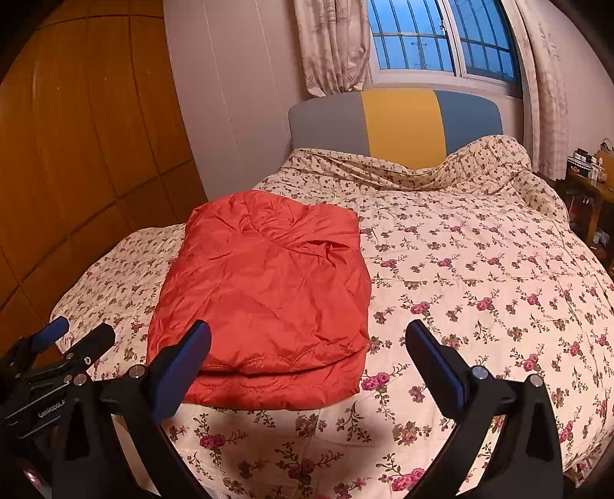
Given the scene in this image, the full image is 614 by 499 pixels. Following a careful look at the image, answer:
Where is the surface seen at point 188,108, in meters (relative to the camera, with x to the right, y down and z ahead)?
(-0.900, -1.126, 1.367)

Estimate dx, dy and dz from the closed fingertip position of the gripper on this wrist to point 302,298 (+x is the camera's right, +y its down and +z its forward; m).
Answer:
(-0.005, 0.003, 0.090)

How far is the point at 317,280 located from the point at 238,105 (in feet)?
5.133

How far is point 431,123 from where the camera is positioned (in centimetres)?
86.2

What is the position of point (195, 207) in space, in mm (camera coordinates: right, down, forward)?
(-865, -381, 1662)

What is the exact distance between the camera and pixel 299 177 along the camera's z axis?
1.004 m

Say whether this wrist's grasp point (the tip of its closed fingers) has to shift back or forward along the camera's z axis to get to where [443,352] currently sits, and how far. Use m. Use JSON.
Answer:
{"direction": "back", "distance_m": 0.053}

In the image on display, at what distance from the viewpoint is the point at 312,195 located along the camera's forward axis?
2.820 ft

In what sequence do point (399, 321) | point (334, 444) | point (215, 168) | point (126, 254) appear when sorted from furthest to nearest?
point (215, 168) → point (126, 254) → point (399, 321) → point (334, 444)

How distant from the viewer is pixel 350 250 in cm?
24.9

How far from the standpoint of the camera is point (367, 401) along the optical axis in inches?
7.78

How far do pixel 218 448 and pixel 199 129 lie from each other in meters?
1.878

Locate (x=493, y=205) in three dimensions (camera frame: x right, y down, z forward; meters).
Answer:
(0.611, -0.167, 0.578)

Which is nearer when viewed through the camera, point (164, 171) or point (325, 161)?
point (325, 161)

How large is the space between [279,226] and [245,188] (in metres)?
1.506

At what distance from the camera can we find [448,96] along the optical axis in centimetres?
80.3

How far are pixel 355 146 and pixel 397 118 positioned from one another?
0.836ft

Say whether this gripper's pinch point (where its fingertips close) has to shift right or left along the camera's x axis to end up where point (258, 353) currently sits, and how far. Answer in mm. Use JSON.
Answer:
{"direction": "left", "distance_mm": 41}

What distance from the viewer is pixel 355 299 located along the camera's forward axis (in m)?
0.221

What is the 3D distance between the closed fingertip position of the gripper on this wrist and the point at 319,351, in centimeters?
8.1

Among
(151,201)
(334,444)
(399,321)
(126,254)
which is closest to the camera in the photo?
(334,444)

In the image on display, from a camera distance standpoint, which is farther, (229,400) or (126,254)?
(126,254)

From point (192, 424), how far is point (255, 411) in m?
0.079

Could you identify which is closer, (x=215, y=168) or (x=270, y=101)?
(x=270, y=101)

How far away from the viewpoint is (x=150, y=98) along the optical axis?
3.525 ft

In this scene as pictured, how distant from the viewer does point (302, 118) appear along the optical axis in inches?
40.73

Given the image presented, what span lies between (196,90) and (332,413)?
6.320 ft
